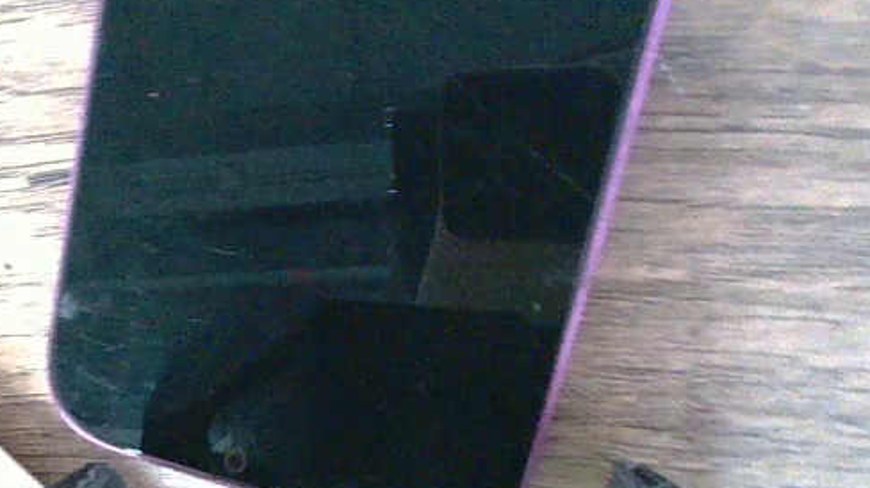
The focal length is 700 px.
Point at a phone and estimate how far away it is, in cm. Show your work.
Pixel: (377, 40)
Edges: (91, 78), (614, 197)
Size in pixels = sqrt((614 - 91)^2 + (197 - 78)^2) = 536 px
Physical size ≈ 7.0 cm
Depth = focal length * physical size / size in pixels = 700 * 7.0 / 536 = 9.1 cm
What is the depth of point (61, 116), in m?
0.105
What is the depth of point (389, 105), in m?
0.087
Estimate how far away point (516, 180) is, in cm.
8.6
